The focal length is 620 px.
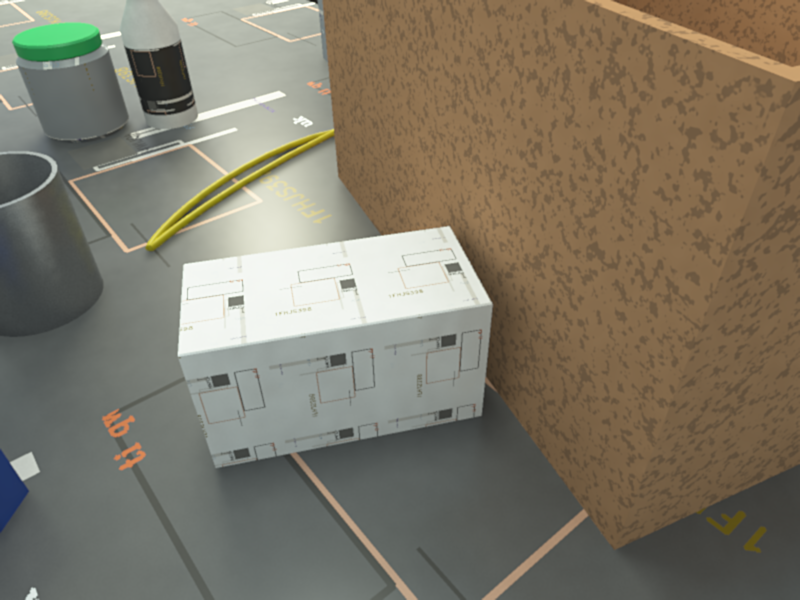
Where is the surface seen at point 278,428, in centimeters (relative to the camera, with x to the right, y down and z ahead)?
(-6.3, 6.6, 32.2)

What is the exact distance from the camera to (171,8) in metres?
1.041

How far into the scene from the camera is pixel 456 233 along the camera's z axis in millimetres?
363

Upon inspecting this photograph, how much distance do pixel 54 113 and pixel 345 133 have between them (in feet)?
1.038

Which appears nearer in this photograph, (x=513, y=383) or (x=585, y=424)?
(x=585, y=424)

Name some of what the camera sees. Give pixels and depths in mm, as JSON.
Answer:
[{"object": "box", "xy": [333, 343], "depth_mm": 294}]

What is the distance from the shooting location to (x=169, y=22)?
0.618 metres

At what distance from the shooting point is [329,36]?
1.603 feet

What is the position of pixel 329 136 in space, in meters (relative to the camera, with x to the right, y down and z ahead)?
(-0.072, -0.167, 0.636)

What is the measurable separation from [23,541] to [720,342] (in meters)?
0.320

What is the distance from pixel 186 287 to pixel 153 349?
0.108 metres

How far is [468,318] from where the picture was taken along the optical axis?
30.4 cm

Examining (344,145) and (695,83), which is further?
(344,145)

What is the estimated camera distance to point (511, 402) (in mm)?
354

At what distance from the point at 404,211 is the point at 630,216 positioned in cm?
23.1

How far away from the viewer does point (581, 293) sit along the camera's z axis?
0.261m

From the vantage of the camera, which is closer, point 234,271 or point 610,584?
point 610,584

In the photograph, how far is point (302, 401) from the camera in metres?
0.313
